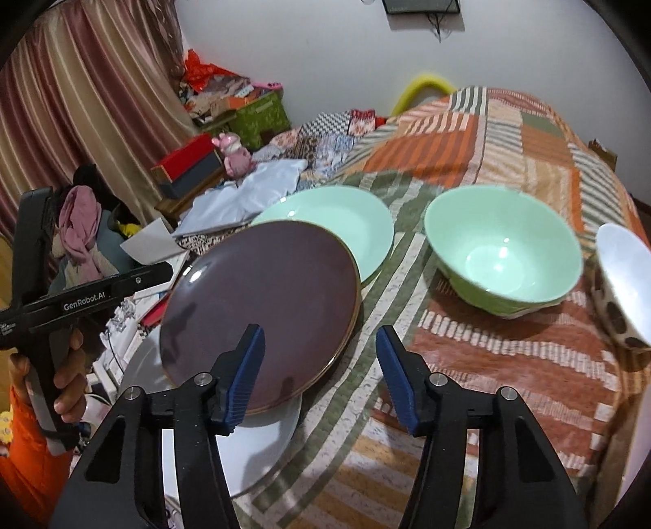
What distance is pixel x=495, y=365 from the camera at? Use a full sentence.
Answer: In this image, the depth of pixel x=495, y=365 is roughly 13.1 centimeters.
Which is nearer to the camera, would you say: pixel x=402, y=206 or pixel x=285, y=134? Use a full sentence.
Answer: Pixel x=402, y=206 and pixel x=285, y=134 differ in depth, and the closer of them is pixel x=402, y=206.
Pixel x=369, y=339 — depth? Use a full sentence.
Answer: The range from the camera to pixel x=369, y=339 is 18.1 centimeters.
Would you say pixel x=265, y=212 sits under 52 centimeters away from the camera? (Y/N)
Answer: Y.
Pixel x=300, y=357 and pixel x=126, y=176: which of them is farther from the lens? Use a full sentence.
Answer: Of pixel x=300, y=357 and pixel x=126, y=176, the one farther from the camera is pixel x=126, y=176.
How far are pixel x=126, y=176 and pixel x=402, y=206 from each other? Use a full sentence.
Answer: The segment joining pixel x=126, y=176 and pixel x=402, y=206 has a length of 159.2 centimeters.
